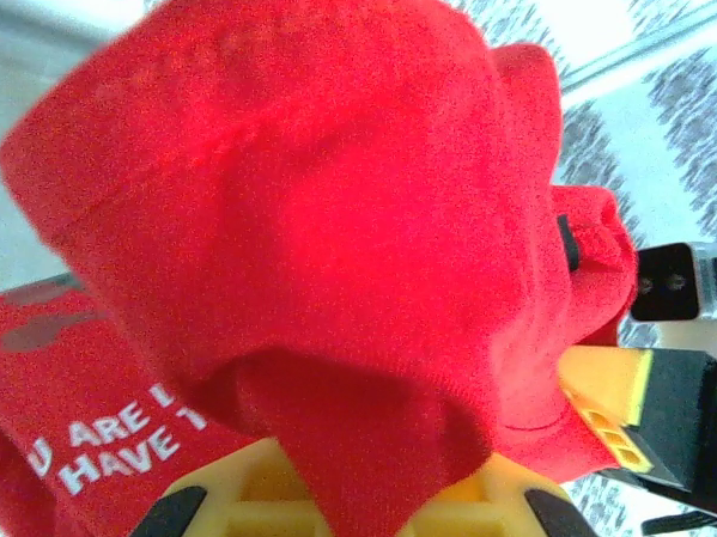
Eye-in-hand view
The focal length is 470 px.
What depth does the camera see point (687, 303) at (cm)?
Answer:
24.5
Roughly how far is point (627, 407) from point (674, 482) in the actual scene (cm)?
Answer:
4.1
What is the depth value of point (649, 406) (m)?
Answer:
0.192
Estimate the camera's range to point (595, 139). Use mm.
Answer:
654
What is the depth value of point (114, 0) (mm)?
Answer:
310
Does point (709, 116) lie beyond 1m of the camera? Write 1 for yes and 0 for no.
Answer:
0
